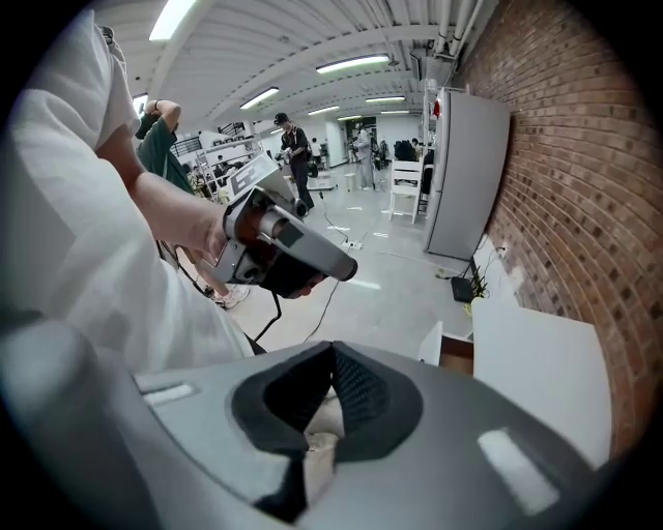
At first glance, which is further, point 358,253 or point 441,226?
point 358,253

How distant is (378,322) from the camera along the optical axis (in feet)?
3.643

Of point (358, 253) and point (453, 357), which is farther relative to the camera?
point (358, 253)

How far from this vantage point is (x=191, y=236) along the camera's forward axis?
0.172 m

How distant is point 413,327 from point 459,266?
3.085 feet

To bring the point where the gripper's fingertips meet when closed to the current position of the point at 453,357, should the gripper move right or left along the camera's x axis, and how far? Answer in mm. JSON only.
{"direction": "right", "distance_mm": 431}

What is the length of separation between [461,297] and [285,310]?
4.941ft

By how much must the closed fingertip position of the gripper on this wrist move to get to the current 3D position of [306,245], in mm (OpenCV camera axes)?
(-17, -69, 34)

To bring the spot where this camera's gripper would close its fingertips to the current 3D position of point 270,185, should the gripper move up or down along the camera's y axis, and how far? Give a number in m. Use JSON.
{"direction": "up", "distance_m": 0.140}

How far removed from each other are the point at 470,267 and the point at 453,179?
931mm

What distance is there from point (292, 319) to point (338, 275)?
3.961 ft

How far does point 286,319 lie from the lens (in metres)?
1.222

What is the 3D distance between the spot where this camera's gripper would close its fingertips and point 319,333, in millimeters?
1105

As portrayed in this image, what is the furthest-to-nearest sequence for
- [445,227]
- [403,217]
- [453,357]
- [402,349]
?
1. [403,217]
2. [445,227]
3. [402,349]
4. [453,357]

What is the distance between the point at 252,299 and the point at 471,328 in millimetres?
1926

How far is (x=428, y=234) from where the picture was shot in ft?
4.917

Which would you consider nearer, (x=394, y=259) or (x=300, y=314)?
(x=300, y=314)

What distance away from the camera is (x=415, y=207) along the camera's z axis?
2.042 metres

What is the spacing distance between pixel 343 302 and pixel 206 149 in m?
5.308

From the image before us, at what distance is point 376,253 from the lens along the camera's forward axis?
1728mm

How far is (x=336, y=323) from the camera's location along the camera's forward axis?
3.778 feet

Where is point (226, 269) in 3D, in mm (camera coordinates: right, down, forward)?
(-119, 7, 156)

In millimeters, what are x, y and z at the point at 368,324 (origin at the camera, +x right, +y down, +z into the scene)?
(267, 460, 1110)

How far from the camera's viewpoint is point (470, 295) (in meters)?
1.068

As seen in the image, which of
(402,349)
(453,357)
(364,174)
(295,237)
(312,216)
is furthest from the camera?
(364,174)

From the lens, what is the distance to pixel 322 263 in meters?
0.141

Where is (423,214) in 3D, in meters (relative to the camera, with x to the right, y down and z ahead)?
(1.513, -0.806, 2.341)
